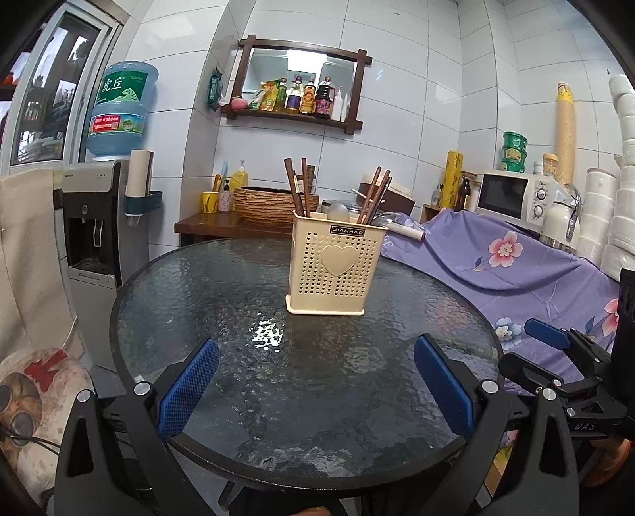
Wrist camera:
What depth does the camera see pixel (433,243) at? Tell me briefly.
The distance from the camera to pixel (433,243) is 36 inches.
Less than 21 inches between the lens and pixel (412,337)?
yes
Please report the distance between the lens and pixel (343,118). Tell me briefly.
Measured from the camera, pixel (343,118) is 44 inches away.
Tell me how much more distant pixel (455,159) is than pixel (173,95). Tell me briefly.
From the viewpoint, pixel (455,159) is farther than pixel (173,95) by approximately 17 inches.
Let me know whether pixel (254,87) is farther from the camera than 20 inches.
yes
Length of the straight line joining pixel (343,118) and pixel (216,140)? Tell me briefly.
The segment joining pixel (343,118) and pixel (216,140) has a length of 28 inches.
